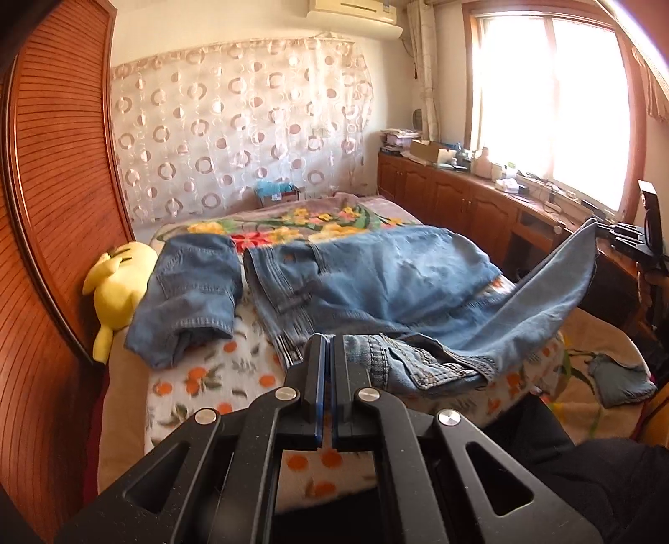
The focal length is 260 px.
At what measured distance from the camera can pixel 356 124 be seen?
1.914 meters

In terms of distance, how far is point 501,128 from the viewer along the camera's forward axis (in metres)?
1.378

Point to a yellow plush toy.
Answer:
[117,289]

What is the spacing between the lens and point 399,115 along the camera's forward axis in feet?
6.583

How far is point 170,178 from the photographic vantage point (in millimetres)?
1621

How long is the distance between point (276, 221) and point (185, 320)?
1.063 m

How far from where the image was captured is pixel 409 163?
6.057ft

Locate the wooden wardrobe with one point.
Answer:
(54, 209)

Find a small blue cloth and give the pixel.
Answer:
[623, 373]

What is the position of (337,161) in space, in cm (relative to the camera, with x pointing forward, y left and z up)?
(205.4, -7.6, 103.2)

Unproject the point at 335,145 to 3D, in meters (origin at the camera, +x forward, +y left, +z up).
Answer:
(1.969, -0.057, 1.151)

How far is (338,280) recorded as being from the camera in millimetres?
374

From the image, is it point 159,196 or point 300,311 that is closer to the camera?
point 300,311

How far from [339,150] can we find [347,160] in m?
0.119

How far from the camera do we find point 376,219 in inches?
52.72

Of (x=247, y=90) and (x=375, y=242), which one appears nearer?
(x=375, y=242)

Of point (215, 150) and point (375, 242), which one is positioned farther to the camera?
point (215, 150)

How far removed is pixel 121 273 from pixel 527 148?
2.306 m

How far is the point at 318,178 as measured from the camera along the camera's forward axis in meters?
2.088

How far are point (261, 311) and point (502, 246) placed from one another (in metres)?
1.486
